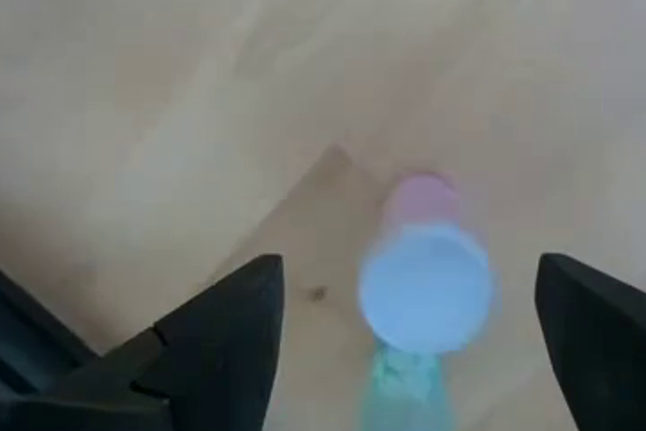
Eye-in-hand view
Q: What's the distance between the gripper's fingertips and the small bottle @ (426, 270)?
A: Approximately 0.2 in.
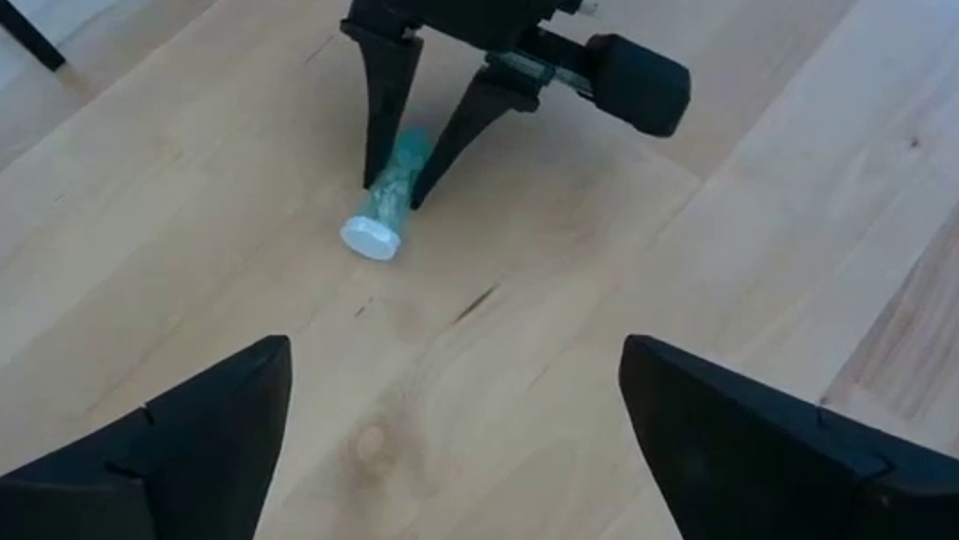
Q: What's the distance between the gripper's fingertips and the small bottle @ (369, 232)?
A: Approximately 6.2 in.
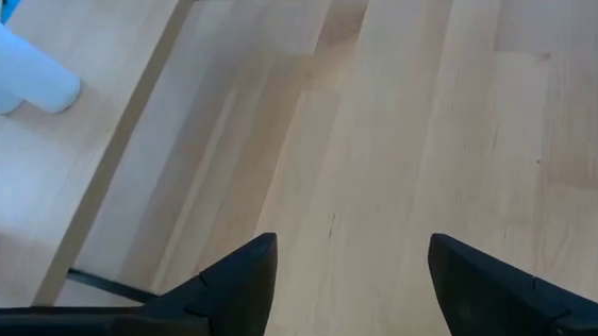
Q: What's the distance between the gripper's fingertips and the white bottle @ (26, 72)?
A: Approximately 9.8 in.
